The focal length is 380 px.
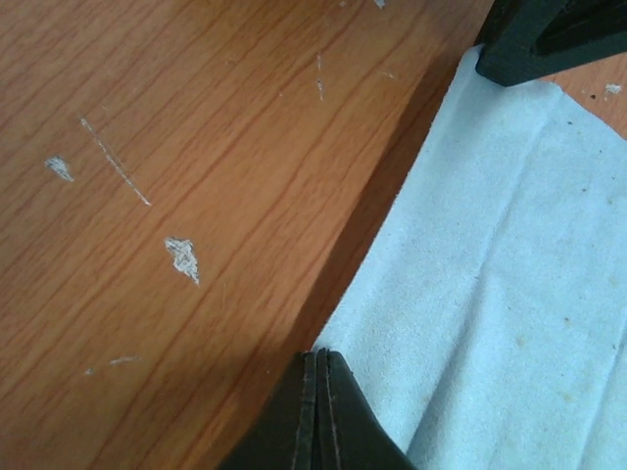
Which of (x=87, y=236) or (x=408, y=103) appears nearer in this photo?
(x=87, y=236)

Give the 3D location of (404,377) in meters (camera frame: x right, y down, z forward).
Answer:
(0.025, 0.038, 0.103)

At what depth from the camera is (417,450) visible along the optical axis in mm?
100

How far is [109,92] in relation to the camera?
10.1 cm

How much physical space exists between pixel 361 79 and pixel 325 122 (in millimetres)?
19

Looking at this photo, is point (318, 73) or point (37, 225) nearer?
point (37, 225)

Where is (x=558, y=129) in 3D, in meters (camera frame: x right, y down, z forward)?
(0.082, -0.035, 0.125)

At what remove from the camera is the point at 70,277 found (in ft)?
0.302

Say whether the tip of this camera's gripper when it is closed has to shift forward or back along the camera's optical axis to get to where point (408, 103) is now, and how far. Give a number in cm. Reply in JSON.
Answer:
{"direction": "forward", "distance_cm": 2.2}

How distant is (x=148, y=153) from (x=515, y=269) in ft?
0.360

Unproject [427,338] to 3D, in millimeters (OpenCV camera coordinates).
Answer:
(32, 28, 105)

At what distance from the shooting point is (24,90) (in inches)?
3.84

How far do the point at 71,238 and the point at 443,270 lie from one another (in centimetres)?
9.9

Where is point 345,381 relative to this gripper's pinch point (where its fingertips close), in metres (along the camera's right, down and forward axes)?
(0.006, -0.006, -0.020)

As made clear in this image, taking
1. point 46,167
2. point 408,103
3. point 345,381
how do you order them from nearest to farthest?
1. point 345,381
2. point 46,167
3. point 408,103

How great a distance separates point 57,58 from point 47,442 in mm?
95

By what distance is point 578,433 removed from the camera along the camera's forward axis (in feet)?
0.359

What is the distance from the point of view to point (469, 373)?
0.105m

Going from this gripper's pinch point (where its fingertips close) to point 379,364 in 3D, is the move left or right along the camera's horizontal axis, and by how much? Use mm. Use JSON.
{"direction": "right", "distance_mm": 17}

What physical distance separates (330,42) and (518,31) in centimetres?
5.2

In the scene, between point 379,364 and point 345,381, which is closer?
point 345,381

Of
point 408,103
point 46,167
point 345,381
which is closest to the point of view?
point 345,381

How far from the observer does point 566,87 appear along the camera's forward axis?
13.0cm

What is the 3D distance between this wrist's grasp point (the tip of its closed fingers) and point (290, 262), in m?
0.029

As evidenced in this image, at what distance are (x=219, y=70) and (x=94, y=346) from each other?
79mm

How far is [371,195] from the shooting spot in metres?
0.110

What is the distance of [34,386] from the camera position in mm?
87
